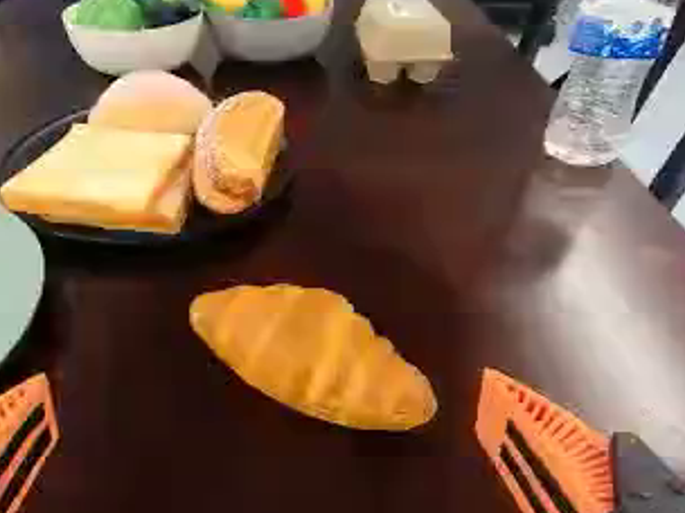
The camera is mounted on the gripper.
The camera is separated from the small beige carton at pixel (404, 39) by 60.9 centimetres.
Seen from the camera, the spot at pixel (643, 304) lies at a depth of 37.1 centimetres.
The scene depth at the black plate at pixel (134, 230) is 36.7 centimetres.
The 3D distance between the black plate at pixel (134, 230) and the table at pixel (469, 241) comes to 24.3 centimetres.
The range from the camera to the spot at pixel (23, 86) is 58.3 centimetres.
Comparing the upright bottle at pixel (616, 39) with the orange-brown croissant at pixel (312, 356), the nearer to the camera is the orange-brown croissant.
The range from the camera to the table at pixel (469, 241) is 41.2 centimetres.
